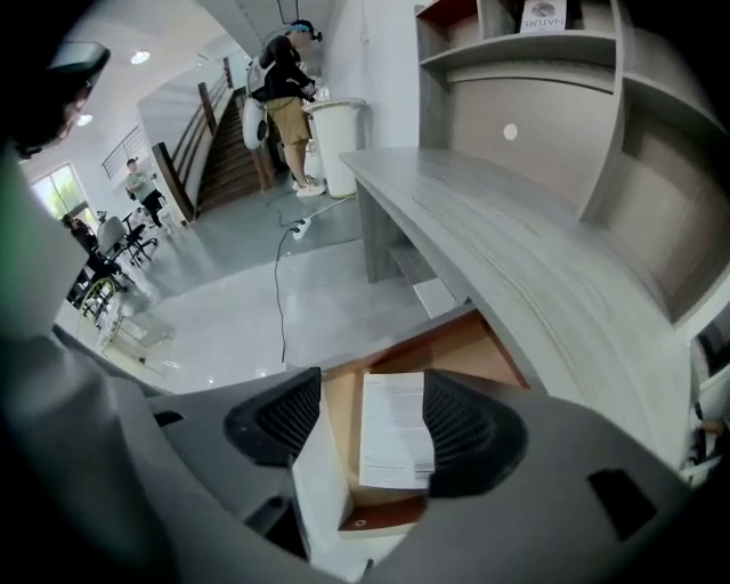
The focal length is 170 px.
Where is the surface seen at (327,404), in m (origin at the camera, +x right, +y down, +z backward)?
(-0.058, 0.162, -0.207)

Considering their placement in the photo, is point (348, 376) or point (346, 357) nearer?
point (346, 357)

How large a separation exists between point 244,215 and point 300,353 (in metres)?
1.63

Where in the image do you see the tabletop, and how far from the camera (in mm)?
(513,229), 151 mm

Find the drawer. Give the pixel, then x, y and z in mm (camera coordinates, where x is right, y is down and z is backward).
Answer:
(462,353), at (122, 87, -204)

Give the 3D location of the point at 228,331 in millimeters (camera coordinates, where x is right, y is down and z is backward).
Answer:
(-922, 290, -921)

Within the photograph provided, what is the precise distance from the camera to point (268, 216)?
1.37m

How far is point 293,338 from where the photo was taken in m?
0.90

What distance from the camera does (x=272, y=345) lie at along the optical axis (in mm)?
867

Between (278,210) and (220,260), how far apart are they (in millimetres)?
689

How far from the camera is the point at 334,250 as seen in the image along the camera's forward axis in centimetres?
94.2

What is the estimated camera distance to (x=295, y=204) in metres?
1.44

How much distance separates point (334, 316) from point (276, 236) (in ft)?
2.29

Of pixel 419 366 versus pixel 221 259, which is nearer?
pixel 419 366

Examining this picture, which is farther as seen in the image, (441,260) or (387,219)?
(387,219)

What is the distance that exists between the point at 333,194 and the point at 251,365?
1.44m

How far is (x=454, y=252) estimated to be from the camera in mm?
131

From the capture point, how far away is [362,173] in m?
0.32

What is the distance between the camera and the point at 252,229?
124.1 centimetres
